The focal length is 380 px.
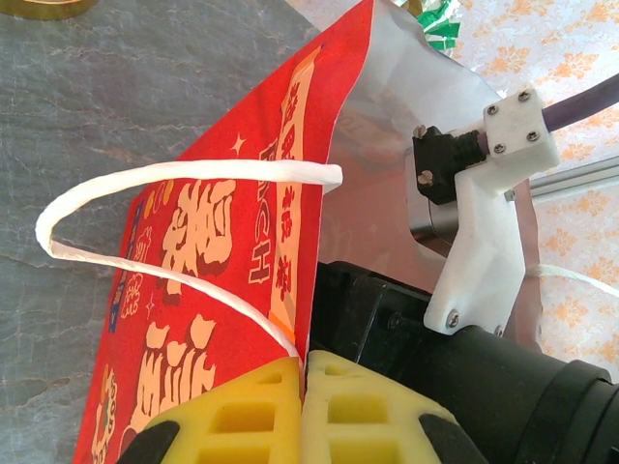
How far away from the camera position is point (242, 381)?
76 millimetres

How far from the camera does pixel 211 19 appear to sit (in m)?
0.417

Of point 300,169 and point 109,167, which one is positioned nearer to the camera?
point 300,169

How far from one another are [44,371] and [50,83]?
0.219 m

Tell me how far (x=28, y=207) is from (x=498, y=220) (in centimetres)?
30.3

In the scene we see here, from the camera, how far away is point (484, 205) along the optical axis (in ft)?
0.419

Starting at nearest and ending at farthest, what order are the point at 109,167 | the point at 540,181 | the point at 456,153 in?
1. the point at 456,153
2. the point at 109,167
3. the point at 540,181

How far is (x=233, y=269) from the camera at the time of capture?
0.137m

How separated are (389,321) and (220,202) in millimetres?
88

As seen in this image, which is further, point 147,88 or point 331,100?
point 147,88

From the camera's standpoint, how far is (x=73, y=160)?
0.299m

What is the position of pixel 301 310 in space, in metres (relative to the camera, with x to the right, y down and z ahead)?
(-0.001, 0.019, 0.094)

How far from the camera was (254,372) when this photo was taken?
0.262 ft

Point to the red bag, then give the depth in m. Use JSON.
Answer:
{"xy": [212, 261], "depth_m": 0.154}

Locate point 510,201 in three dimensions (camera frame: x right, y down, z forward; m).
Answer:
(0.078, -0.012, 0.144)

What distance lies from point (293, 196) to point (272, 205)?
0.049ft

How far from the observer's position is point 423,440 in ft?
0.185

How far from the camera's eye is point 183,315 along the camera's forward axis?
167 millimetres
